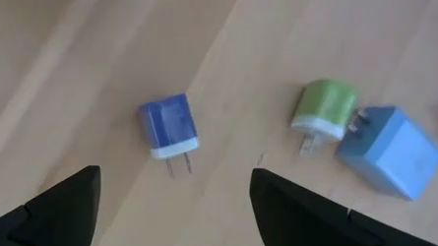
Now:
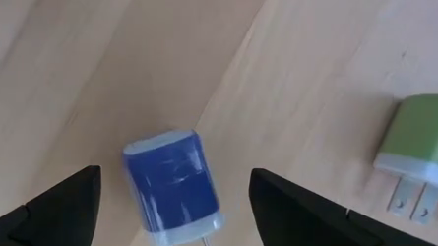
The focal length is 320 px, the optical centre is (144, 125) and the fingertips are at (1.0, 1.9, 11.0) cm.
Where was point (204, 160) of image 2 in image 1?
[187, 109]
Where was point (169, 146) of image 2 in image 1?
[167, 99]
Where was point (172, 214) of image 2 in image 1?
[166, 137]
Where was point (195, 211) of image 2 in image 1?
[181, 136]
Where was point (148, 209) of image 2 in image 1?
[153, 135]
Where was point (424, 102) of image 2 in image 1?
[315, 85]
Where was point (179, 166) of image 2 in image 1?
[173, 110]
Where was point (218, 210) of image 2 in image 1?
[196, 136]
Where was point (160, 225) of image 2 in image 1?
[158, 144]
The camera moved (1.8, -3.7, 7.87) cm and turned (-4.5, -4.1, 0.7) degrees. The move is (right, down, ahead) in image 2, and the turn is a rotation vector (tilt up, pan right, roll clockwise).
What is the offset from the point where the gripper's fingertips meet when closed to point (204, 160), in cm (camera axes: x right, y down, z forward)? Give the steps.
In image 1: (187, 109)
Lens distortion: small
Without the rotation = (187, 109) rotated by (4.5, 4.1, -0.7) degrees = (211, 83)
Shift in y = 83 - 160 = -77 px
Pixels from centre = 83 - 125 = -42 px
Depth = (focal length × move down - pixels from centre × move ahead) / shift = (320 × (-3.7) - (-42) × 7.87) / (-77) = (-1184 - (-330.54)) / (-77) = -853.46 / (-77) = 11.1 cm
Right of the camera = (x - centre x) × depth / focal length = (204 - 144) × 11.1 / 320 = 2.1 cm
Down from the camera = (y - centre y) × depth / focal length = (160 - 125) × 11.1 / 320 = 1.2 cm
From the fingertips = (right, down, depth) - fingertips = (2.1, 1.2, 11.1) - (1.0, 1.9, 11.0) = (1.1, -0.7, 0.1) cm
Is that point where the fingertips would close? yes
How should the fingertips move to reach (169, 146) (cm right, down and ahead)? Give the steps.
In image 1: (167, 99)
Lens distortion: small
Without the rotation = (167, 99) rotated by (4.5, 4.1, -0.7) degrees = (190, 73)
Shift in y = 73 - 146 = -73 px
Pixels from centre = 73 - 125 = -52 px
Depth = (focal length × move down - pixels from centre × move ahead) / shift = (320 × (-3.7) - (-52) × 7.87) / (-73) = (-1184 - (-409.24)) / (-73) = -774.76 / (-73) = 10.6 cm
Right of the camera = (x - centre x) × depth / focal length = (169 - 144) × 10.6 / 320 = 0.8 cm
Down from the camera = (y - centre y) × depth / focal length = (146 - 125) × 10.6 / 320 = 0.7 cm
From the fingertips = (right, down, depth) - fingertips = (0.8, 0.7, 10.6) - (1.0, 1.9, 11.0) = (-0.2, -1.2, -0.4) cm
Is that point where the fingertips would close? maybe
